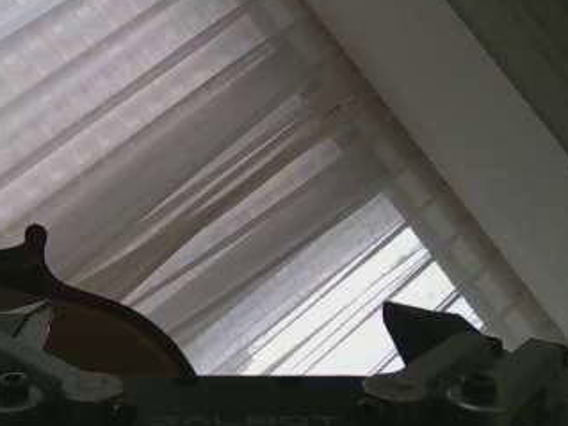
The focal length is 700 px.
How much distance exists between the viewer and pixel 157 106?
2599 mm

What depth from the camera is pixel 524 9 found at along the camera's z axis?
2.009m

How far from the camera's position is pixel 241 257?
265.5 cm

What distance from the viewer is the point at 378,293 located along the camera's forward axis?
2787 mm

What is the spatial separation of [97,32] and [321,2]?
85.3 centimetres

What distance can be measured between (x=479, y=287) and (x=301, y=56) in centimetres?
116.8

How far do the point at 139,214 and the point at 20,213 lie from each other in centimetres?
43.2

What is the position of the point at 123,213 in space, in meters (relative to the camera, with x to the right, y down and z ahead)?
(-0.591, 0.000, 2.524)

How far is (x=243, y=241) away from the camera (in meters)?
2.663

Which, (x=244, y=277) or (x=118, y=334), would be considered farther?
(x=244, y=277)

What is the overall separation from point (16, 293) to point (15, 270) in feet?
0.218

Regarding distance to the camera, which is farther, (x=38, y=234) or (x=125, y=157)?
(x=125, y=157)

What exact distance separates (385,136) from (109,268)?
122.2cm

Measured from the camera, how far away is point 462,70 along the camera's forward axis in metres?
2.127

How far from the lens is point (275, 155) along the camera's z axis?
2.727 m

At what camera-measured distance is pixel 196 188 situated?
8.590 feet

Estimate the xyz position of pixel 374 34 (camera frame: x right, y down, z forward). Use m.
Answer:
(0.305, -0.609, 2.387)

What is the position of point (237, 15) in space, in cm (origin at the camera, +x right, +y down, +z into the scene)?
(-18.4, -79.2, 273.0)

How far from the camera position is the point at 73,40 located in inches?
99.41

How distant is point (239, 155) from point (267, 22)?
1.850 ft

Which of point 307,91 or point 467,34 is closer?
point 467,34
